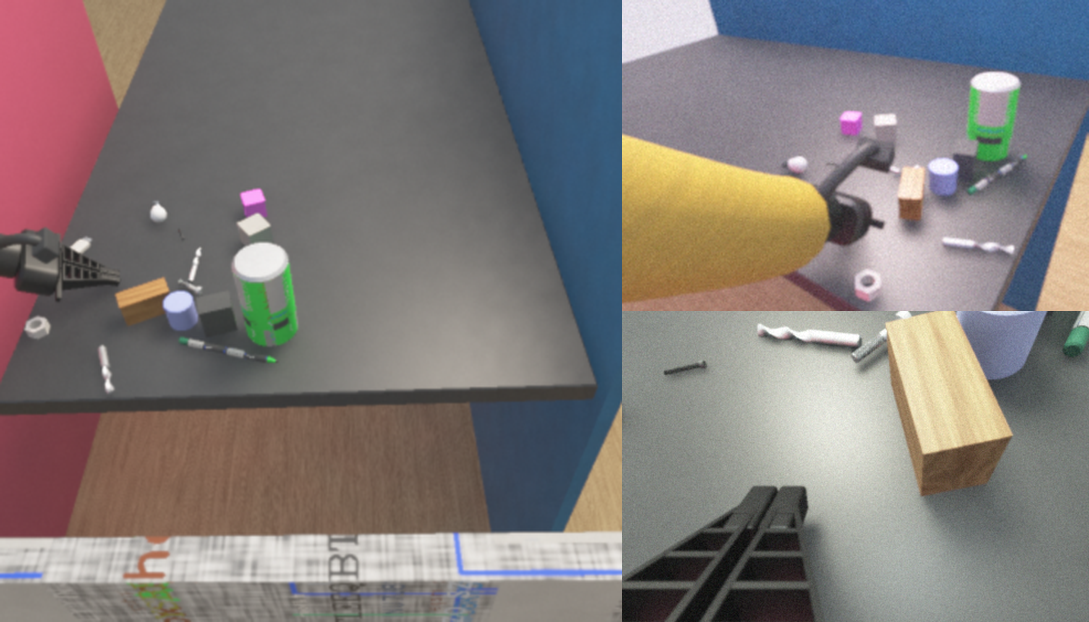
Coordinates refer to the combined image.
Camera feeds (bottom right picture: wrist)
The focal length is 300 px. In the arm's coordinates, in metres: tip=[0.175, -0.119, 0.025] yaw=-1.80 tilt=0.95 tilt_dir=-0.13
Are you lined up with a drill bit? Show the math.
Drill bit: at (814, 337)
Spot straight below the gripper: (790, 507)
Gap right in the image ≈ 0.004 m
Gap up in the image ≈ 0.104 m
Image right, in the arm's axes = (cos(yaw), sin(yaw)) = (cos(-1.80), sin(-1.80)) = (-0.227, -0.974)
Image up, in the arm's axes = (-sin(yaw), cos(yaw)) = (0.974, -0.227)
Move = gap right × image right + gap up × image up = 0.004 × (-0.227, -0.974) + 0.104 × (0.974, -0.227) = (0.100, -0.028) m
Target = tip + move = (0.175, -0.119) + (0.100, -0.028) = (0.275, -0.147) m
Distance to move = √(0.100² + (-0.028)²) = 0.104 m
Lined up (within 0.02 m)? 0.104 ≥ 0.02, so no
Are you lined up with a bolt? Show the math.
Bolt: at (876, 340)
Spot straight below the gripper: (790, 507)
Gap right in the image ≈ 0.040 m
Gap up in the image ≈ 0.092 m
Image right, in the arm's axes = (cos(yaw), sin(yaw)) = (cos(-1.80), sin(-1.80)) = (-0.227, -0.974)
Image up, in the arm's axes = (-sin(yaw), cos(yaw)) = (0.974, -0.227)
Move = gap right × image right + gap up × image up = 0.040 × (-0.227, -0.974) + 0.092 × (0.974, -0.227) = (0.081, -0.060) m
Target = tip + move = (0.175, -0.119) + (0.081, -0.060) = (0.256, -0.179) m
Distance to move = √(0.081² + (-0.060)²) = 0.101 m
Lined up (within 0.02 m)? 0.101 ≥ 0.02, so no
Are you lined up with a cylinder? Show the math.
Cylinder: at (1004, 312)
Spot straight below the gripper: (790, 507)
Gap right in the image ≈ 0.095 m
Gap up in the image ≈ 0.064 m
Image right, in the arm's axes = (cos(yaw), sin(yaw)) = (cos(-1.80), sin(-1.80)) = (-0.227, -0.974)
Image up, in the arm's axes = (-sin(yaw), cos(yaw)) = (0.974, -0.227)
Move = gap right × image right + gap up × image up = 0.095 × (-0.227, -0.974) + 0.064 × (0.974, -0.227) = (0.041, -0.107) m
Target = tip + move = (0.175, -0.119) + (0.041, -0.107) = (0.216, -0.226) m
Distance to move = √(0.041² + (-0.107)²) = 0.115 m
Lined up (within 0.02 m)? 0.115 ≥ 0.02, so no
